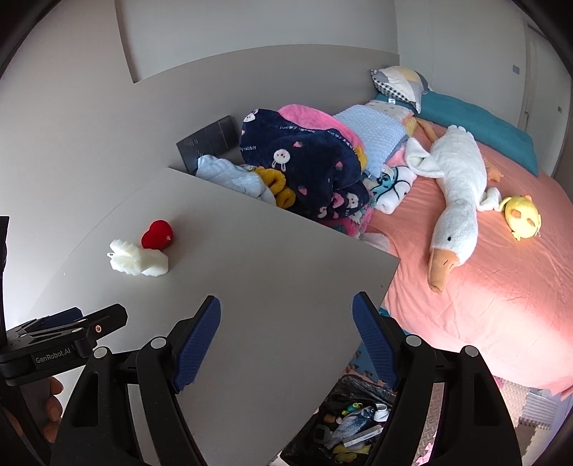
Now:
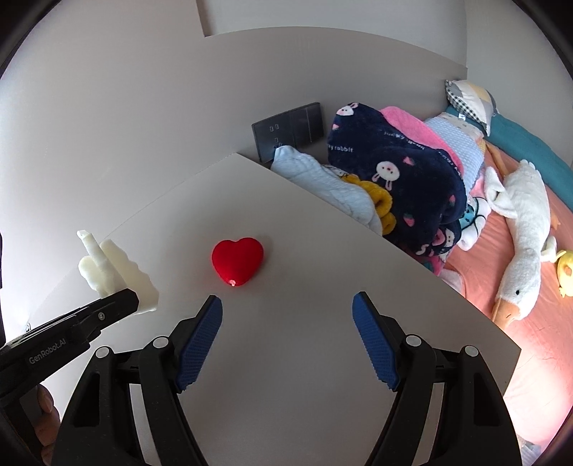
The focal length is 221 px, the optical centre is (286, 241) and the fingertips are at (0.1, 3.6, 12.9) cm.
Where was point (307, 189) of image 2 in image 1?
[217, 183]
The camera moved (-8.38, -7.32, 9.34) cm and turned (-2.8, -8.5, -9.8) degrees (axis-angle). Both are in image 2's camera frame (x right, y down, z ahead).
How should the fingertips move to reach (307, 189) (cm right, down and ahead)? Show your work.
In image 1: (217, 183)
Lens distortion: too large to triangulate
Depth ≈ 35.0 cm
Right of the camera ≈ 3.5 cm
Down from the camera ≈ -8.5 cm
Offset = (right, down, depth) - fingertips = (3.5, -8.5, 35.0) - (0.1, 3.6, 12.9) = (3.4, -12.1, 22.1) cm
Between the fingers? no
